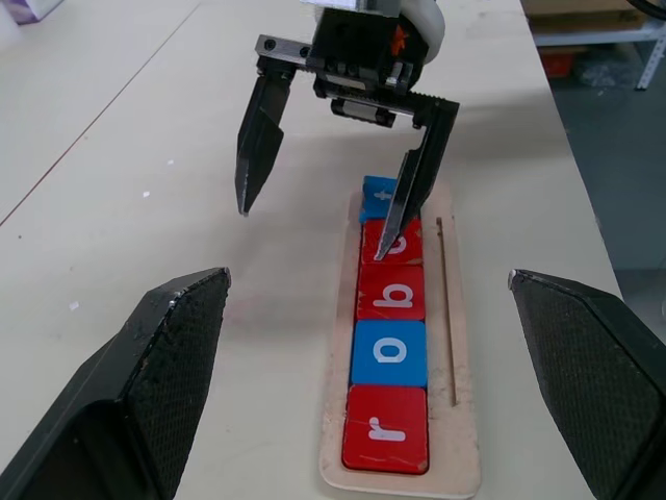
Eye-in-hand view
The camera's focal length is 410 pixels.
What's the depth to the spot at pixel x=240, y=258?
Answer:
Roughly 21.8 cm.
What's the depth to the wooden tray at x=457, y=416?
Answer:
Roughly 15.4 cm.
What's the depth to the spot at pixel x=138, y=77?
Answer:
Roughly 37.5 cm.
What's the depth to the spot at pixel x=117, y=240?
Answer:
Roughly 23.7 cm.
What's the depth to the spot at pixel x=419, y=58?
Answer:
Roughly 18.2 cm.
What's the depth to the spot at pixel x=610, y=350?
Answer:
Roughly 6.7 cm.
